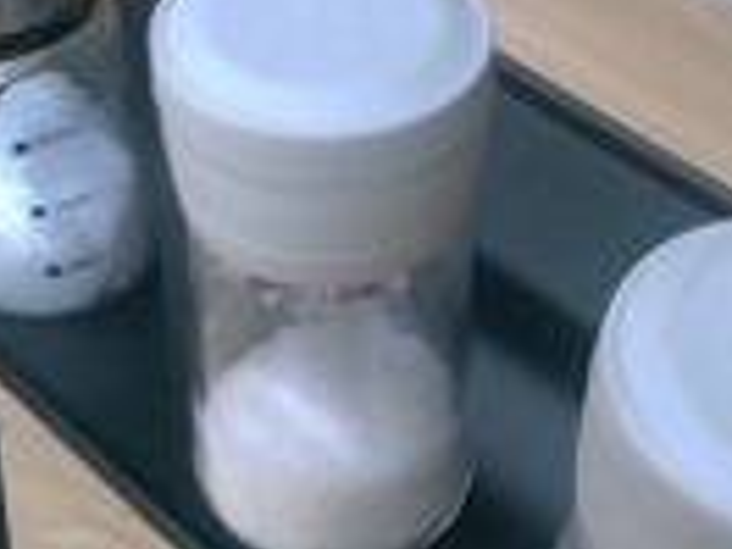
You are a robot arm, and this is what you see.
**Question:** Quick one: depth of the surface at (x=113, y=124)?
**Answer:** 12.5 in

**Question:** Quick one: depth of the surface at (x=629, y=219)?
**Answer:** 14.8 in

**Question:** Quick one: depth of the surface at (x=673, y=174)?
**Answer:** 15.1 in

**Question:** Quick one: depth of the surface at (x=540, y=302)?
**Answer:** 13.8 in

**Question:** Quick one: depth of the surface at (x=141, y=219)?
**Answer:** 13.7 in

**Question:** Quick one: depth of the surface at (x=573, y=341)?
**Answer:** 13.4 in

